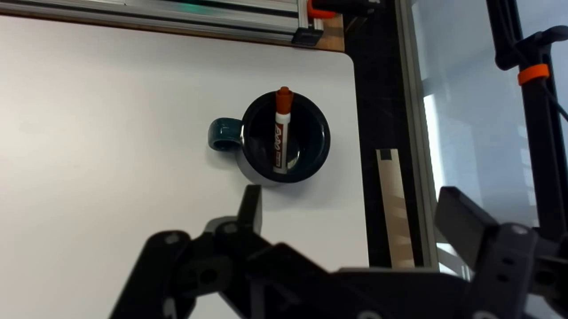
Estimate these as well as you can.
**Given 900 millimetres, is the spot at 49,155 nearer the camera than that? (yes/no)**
Yes.

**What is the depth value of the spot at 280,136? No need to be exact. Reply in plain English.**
Depth: 375 millimetres.

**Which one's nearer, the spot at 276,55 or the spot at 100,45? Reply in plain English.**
The spot at 100,45 is the nearer one.

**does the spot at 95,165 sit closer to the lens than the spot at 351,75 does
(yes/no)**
Yes.

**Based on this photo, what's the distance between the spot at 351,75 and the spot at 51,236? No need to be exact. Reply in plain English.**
I get 440 millimetres.

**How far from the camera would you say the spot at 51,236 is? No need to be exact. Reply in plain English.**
I'd estimate 359 millimetres.

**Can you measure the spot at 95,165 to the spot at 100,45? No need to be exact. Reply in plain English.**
~153 millimetres

